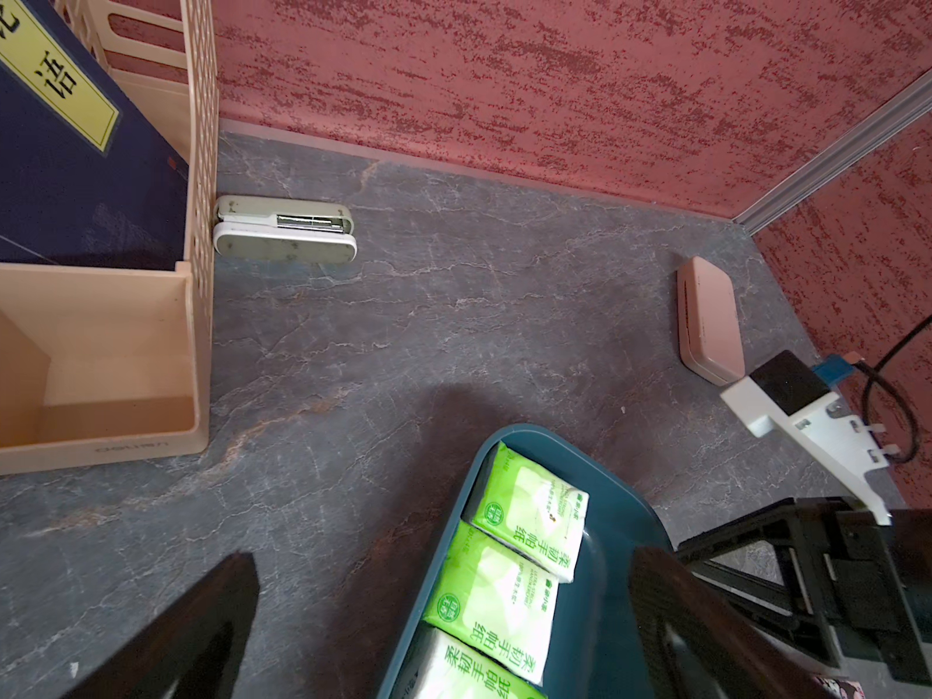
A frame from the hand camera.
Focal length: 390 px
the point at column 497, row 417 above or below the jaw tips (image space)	above
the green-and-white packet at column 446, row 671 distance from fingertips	14.3 centimetres
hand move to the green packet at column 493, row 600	right by 2.7 centimetres / down by 12.9 centimetres / forward by 7.3 centimetres
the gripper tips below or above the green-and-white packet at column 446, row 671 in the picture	above
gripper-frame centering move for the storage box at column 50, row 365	left by 22.7 centimetres / down by 2.3 centimetres
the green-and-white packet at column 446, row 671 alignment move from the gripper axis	right by 0.1 centimetres / down by 13.6 centimetres
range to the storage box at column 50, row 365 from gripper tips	26.6 centimetres
